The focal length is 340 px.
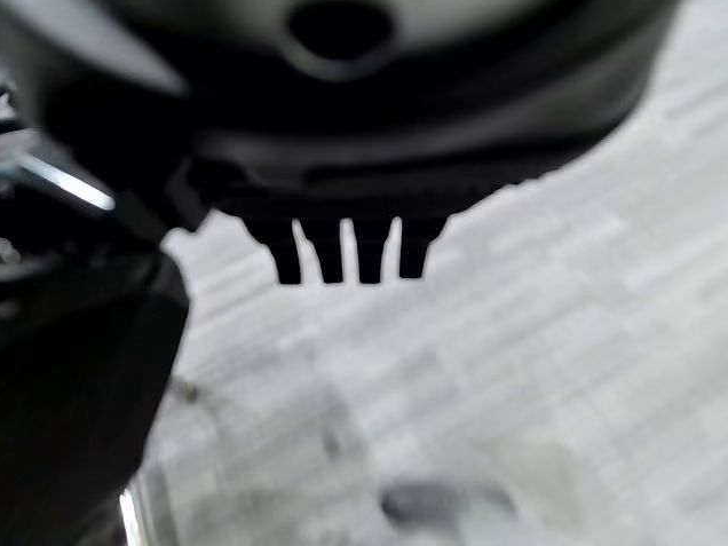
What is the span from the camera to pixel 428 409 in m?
0.680

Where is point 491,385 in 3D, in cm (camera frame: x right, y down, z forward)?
(25.7, 22.7, 69.3)

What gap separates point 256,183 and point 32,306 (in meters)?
0.050

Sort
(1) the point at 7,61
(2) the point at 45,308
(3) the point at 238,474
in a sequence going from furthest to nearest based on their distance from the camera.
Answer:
(3) the point at 238,474
(2) the point at 45,308
(1) the point at 7,61

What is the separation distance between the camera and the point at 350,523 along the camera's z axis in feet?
1.986

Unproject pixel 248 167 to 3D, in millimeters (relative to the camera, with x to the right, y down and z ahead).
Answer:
(-19, -17, 58)

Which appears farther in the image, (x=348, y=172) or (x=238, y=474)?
(x=238, y=474)

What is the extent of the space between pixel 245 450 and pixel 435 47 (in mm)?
774

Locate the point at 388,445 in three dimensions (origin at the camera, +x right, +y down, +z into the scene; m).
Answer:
(0.047, 0.334, 0.657)

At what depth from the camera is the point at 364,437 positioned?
665mm

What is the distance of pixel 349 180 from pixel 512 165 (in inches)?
1.16

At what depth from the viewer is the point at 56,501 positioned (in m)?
0.079

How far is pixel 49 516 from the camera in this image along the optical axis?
7.9 centimetres

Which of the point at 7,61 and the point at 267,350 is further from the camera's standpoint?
the point at 267,350

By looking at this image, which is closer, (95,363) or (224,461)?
(95,363)

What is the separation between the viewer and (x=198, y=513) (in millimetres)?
637

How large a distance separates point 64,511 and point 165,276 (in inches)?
2.52

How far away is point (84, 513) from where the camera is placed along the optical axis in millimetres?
85

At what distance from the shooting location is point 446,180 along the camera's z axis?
6.6cm

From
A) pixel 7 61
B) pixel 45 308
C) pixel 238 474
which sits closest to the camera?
pixel 7 61

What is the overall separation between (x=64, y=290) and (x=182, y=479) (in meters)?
0.776

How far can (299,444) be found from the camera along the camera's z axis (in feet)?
2.192
